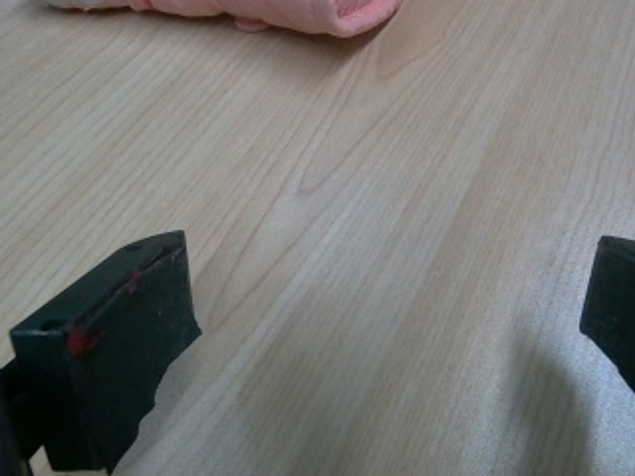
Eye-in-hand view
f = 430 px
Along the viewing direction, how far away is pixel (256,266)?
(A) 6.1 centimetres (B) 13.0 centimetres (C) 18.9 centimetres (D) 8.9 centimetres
B
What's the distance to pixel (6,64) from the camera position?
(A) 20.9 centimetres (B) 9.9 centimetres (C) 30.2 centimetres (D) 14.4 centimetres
A
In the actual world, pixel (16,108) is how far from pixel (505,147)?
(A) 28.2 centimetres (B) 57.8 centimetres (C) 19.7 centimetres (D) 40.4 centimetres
C
